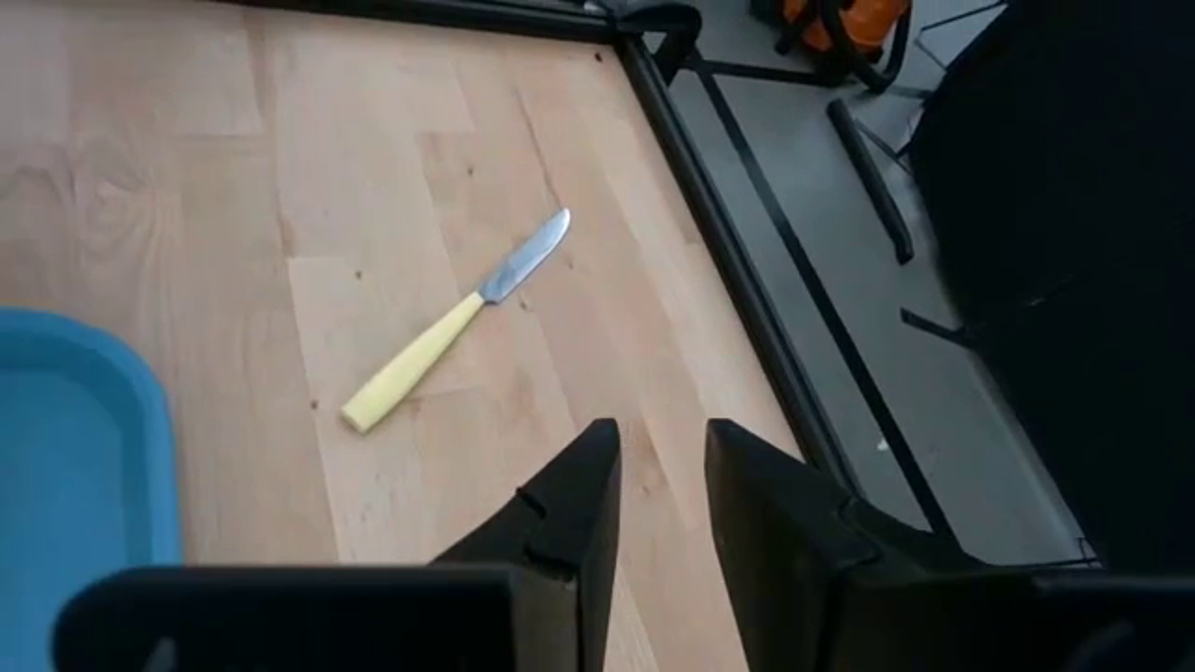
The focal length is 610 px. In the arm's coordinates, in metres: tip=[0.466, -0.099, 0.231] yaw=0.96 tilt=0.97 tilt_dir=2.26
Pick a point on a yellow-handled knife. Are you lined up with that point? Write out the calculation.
Yellow-handled knife: at (460, 327)
Spot straight below the gripper: (451, 614)
Offset right in the picture: about -0.017 m
Offset up in the picture: about 0.157 m
Picture right, in the arm's axes = (cos(yaw), sin(yaw)) = (cos(0.96), sin(0.96)) = (0.574, 0.819)
Picture up, in the arm's axes = (-sin(yaw), cos(yaw)) = (-0.819, 0.574)
Move = offset right * picture right + offset up * picture up = -0.017 * (0.574, 0.819) + 0.157 * (-0.819, 0.574) = (-0.138, 0.076) m
Target = tip + move = (0.466, -0.099) + (-0.138, 0.076) = (0.328, -0.023) m
Length of the move = sqrt((-0.138)^2 + 0.076^2) = 0.158 m
Lined up (within 0.02 m)? 0.158 >= 0.02, so no
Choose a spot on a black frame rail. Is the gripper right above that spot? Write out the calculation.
Black frame rail: at (747, 320)
Spot straight below the gripper: (451, 614)
Offset right in the picture: about 0.193 m
Offset up in the picture: about 0.214 m
Picture right, in the arm's axes = (cos(yaw), sin(yaw)) = (cos(0.96), sin(0.96)) = (0.574, 0.819)
Picture up, in the arm's axes = (-sin(yaw), cos(yaw)) = (-0.819, 0.574)
Move = offset right * picture right + offset up * picture up = 0.193 * (0.574, 0.819) + 0.214 * (-0.819, 0.574) = (-0.064, 0.281) m
Target = tip + move = (0.466, -0.099) + (-0.064, 0.281) = (0.402, 0.182) m
Length of the move = sqrt((-0.064)^2 + 0.281^2) = 0.288 m
Lined up (within 0.02 m)? 0.288 >= 0.02, so no
